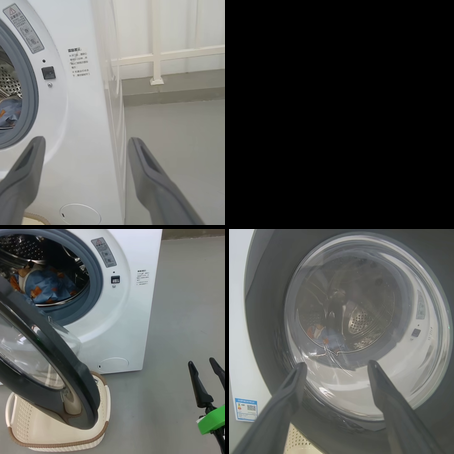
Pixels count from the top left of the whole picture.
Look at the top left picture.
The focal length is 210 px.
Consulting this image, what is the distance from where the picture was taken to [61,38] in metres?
0.293

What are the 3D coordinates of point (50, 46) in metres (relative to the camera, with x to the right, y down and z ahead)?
(-0.097, -0.104, 0.315)

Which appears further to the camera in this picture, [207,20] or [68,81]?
[207,20]

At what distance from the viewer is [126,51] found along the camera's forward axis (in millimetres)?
1070

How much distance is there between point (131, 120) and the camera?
982 millimetres

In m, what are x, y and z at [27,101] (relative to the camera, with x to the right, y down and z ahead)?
(-0.156, -0.021, 0.363)

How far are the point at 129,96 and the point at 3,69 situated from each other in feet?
1.978

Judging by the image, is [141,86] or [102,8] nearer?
[102,8]

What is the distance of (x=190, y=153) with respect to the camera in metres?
0.768

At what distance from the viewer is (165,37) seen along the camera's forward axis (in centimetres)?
102.4

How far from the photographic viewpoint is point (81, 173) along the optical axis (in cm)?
42.3

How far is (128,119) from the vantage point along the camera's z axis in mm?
984

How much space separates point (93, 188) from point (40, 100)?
21.9 cm

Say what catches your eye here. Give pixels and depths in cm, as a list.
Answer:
- clothes (6,111): 51.7 cm

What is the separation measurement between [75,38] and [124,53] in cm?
81.1

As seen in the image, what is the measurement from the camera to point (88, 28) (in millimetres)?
286

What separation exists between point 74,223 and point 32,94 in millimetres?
347

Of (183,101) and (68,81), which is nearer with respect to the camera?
(68,81)
